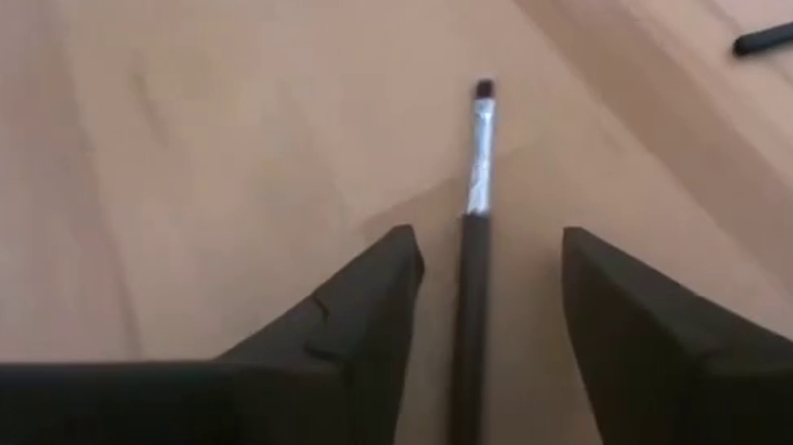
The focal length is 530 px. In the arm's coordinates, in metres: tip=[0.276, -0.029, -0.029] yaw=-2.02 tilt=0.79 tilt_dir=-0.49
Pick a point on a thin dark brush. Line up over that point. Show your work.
Thin dark brush: at (477, 175)
Spot straight below the gripper: (490, 252)
Gap right in the image ≈ -0.003 m
Gap up in the image ≈ 0.012 m
Image right, in the arm's axes = (cos(yaw), sin(yaw)) = (cos(-2.02), sin(-2.02)) = (-0.434, -0.901)
Image up, in the arm's axes = (-sin(yaw), cos(yaw)) = (0.901, -0.434)
Move = gap right × image right + gap up × image up = -0.003 × (-0.434, -0.901) + 0.012 × (0.901, -0.434) = (0.012, -0.003) m
Goal = tip + move = (0.276, -0.029) + (0.012, -0.003) = (0.288, -0.032) m
Distance to move = √(0.012² + (-0.003)²) = 0.012 m
Lined up before the move (within 0.02 m)? 0.012 < 0.02, so yes
